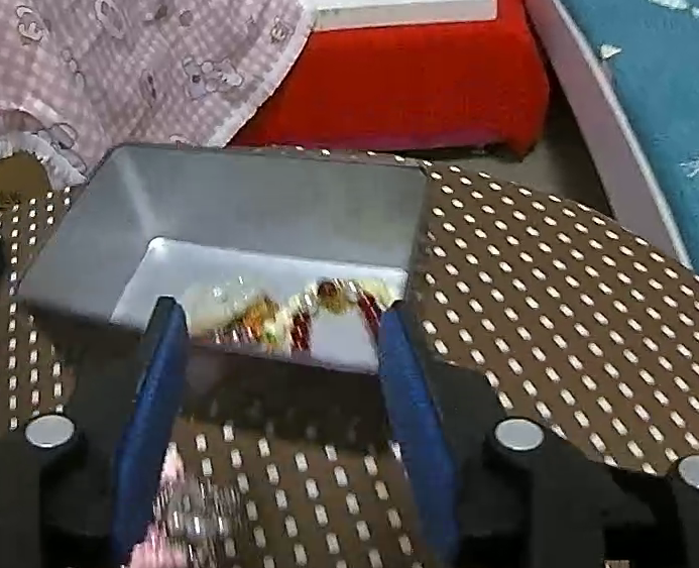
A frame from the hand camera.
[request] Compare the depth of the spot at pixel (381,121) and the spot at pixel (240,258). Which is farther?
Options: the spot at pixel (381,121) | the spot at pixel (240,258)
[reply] the spot at pixel (381,121)
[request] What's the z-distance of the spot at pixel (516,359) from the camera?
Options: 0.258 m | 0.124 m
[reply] 0.258 m
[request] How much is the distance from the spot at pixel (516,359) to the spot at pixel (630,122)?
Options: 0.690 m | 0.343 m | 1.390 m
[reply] 0.690 m
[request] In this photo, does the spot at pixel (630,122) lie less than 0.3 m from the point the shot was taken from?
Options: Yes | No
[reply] No
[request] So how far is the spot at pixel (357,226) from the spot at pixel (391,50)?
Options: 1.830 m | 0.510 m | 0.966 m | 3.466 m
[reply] 0.966 m
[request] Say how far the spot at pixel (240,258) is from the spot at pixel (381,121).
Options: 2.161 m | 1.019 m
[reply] 1.019 m
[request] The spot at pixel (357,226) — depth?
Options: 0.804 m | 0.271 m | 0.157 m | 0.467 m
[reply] 0.271 m
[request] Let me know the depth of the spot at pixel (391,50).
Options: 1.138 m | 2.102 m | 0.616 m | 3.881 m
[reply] 1.138 m
